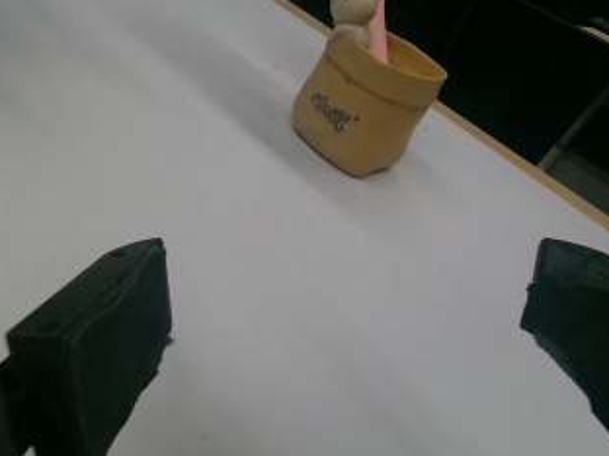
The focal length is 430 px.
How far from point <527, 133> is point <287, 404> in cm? 169.1
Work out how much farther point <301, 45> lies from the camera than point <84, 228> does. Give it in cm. 27.7
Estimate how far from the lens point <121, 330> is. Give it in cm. 7.1
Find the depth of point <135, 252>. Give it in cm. 8.4
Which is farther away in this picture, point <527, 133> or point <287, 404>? point <527, 133>
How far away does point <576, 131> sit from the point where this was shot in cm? 143.4
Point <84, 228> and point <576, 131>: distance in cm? 165.6
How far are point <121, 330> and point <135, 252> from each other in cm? 1.8
